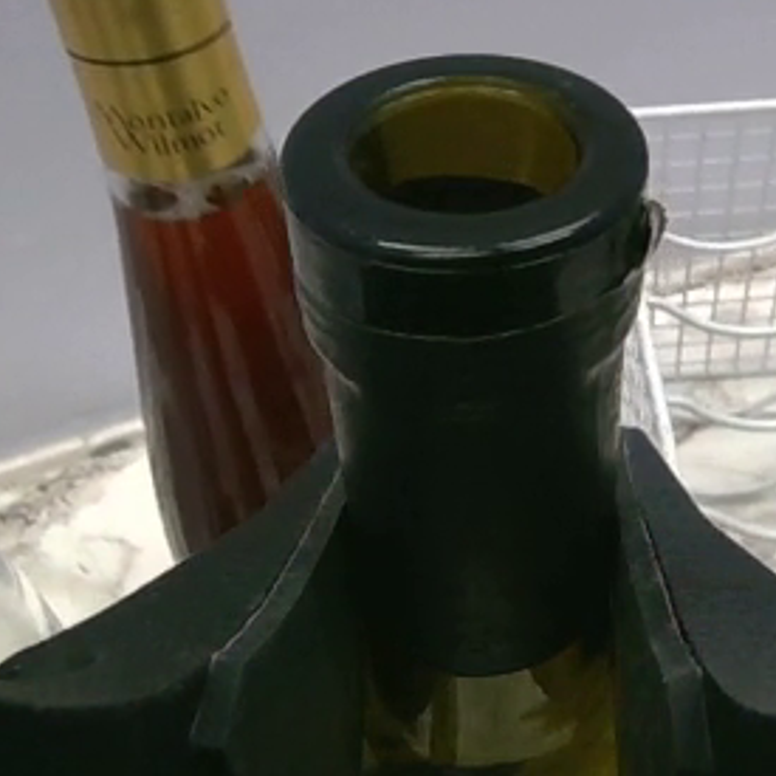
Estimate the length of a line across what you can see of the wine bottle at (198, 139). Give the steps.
Real size ≈ 2.8 cm
Endpoints: (106, 164), (261, 123)
Apparent size = √((261 - 106)² + (164 - 123)²) = 160 px
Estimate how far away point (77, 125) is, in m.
0.39
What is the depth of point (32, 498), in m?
0.46
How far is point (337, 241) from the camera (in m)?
0.08
